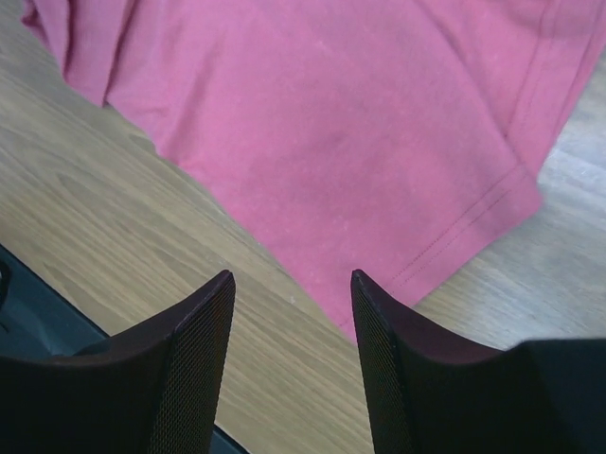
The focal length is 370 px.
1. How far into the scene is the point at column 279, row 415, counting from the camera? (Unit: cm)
Somewhere near 28.3 cm.
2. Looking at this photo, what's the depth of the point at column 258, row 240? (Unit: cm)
I'd say 25.6 cm.
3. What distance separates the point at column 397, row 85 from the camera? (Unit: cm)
The point at column 397, row 85 sits about 20.3 cm away.
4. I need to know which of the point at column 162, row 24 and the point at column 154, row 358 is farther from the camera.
The point at column 162, row 24 is further away.
